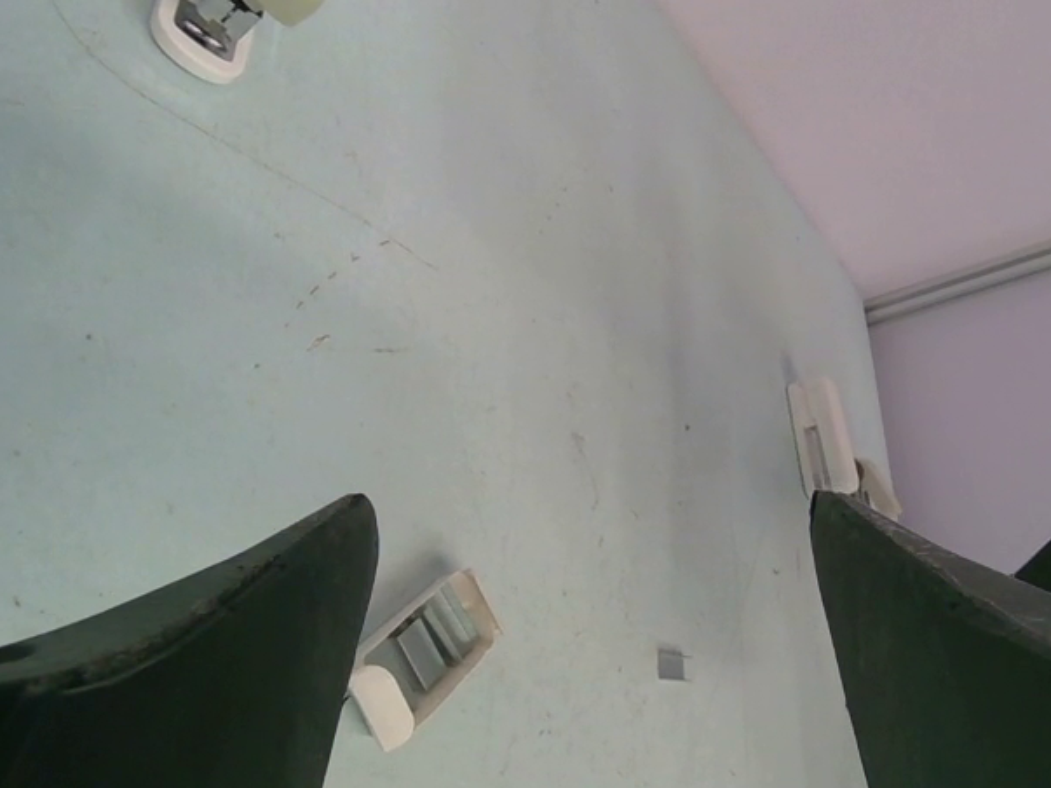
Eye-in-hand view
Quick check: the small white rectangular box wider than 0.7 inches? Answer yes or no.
yes
